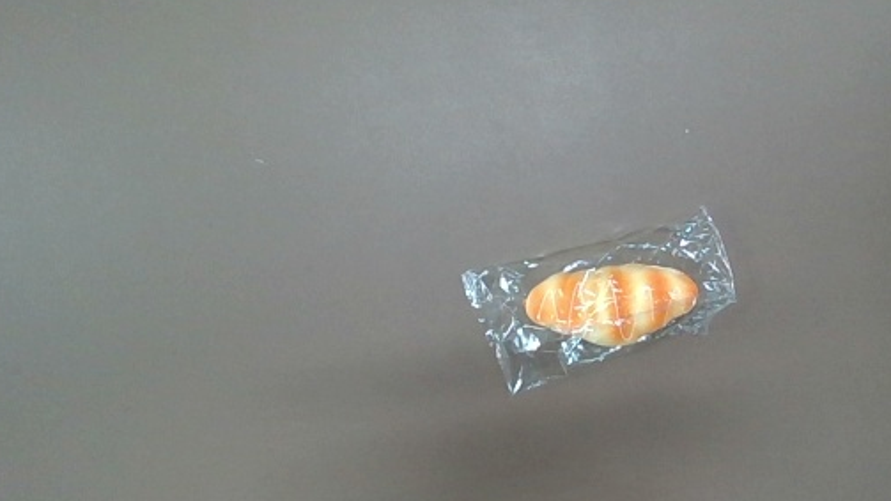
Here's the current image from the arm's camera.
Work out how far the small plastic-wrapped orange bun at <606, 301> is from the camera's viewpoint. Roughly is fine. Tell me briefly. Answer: About 51 cm from the camera.
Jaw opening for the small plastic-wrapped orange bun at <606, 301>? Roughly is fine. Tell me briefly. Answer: Just about 6 cm.
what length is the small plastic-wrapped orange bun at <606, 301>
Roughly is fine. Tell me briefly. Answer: Looks like 13 cm.
